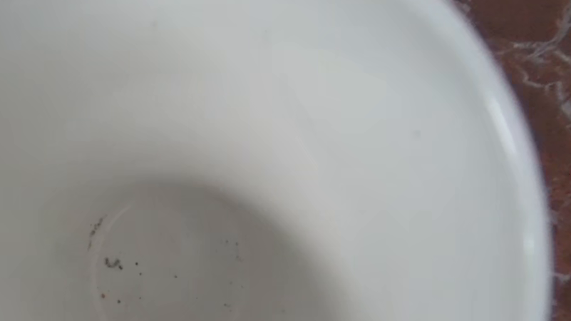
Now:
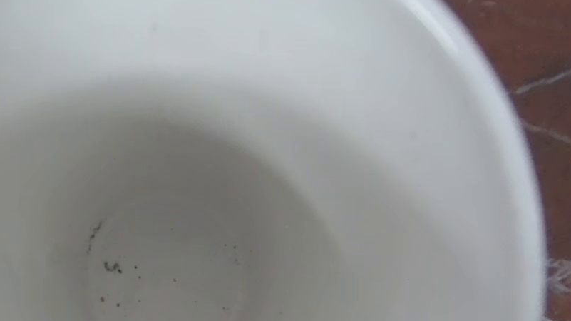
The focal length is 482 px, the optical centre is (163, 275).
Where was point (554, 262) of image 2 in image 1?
[532, 45]
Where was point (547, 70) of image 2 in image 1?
out of view
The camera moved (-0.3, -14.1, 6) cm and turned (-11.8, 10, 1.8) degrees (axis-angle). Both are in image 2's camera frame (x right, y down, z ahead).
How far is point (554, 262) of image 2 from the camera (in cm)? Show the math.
Match in image 1: (532, 45)
Lens distortion: small, but non-square pixels can throw off triangulation
Depth ≈ 15.4 cm
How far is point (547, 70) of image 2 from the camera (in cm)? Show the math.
Match in image 1: out of view, so can't triangulate
Depth ≈ 15.2 cm
